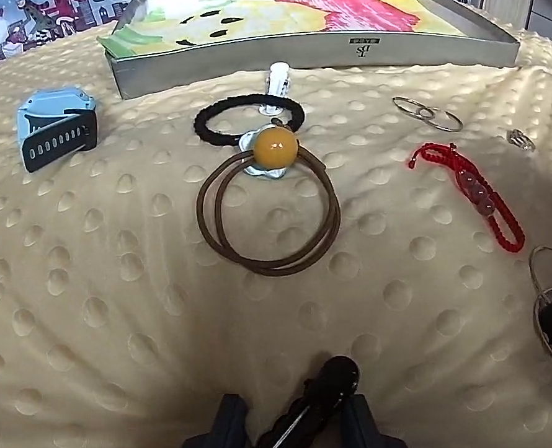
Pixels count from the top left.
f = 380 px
Question: What distance is the yellow bead near (x=276, y=148) from the camera at? Spell it out.
Answer: Fifteen centimetres

Question: the camera and the blue watch near (x=58, y=136) less than 10 centimetres apart? True or false?
Answer: False

Question: Camera distance of the black hair clip near (x=300, y=424)? Spell it out.
Answer: Nine centimetres

Question: the depth at the yellow dimpled blanket near (x=52, y=344)? Spell it out.
Answer: Eleven centimetres

Question: How much distance lies between pixel (x=44, y=404) and the yellow bead near (x=276, y=148), point to point? Spell it out.
Answer: Thirteen centimetres

